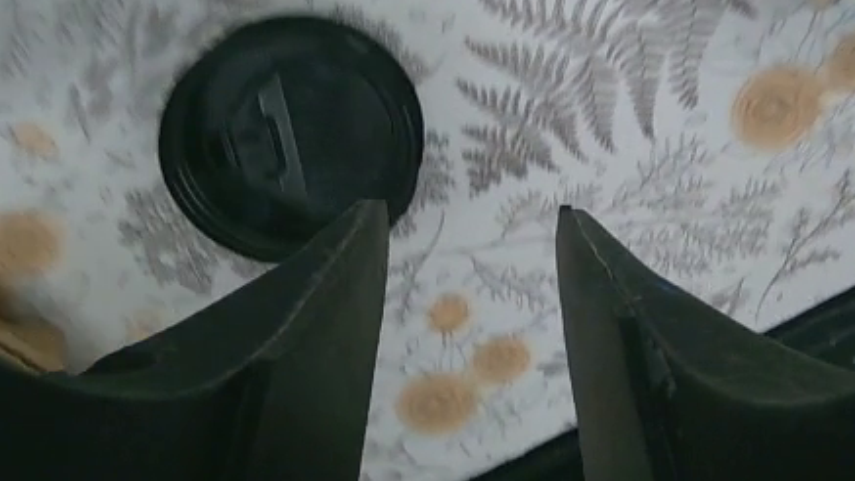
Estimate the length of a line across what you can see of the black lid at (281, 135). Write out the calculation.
Physical span ≈ 9.4 cm
Edge pixels: (165, 175), (413, 91)
Span in pixels = √((413 − 165)² + (175 − 91)²) = 262 px
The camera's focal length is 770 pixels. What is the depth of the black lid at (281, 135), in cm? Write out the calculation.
Depth = focal length × physical span ÷ span in pixels = 770 × 9.4 ÷ 262 = 27.6 cm
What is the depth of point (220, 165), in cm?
28.6
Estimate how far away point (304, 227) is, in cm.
29.7
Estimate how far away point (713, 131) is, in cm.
33.5
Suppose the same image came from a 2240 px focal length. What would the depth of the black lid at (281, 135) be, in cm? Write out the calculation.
Depth = focal length × physical span ÷ span in pixels = 2240 × 9.4 ÷ 262 = 80.4 cm
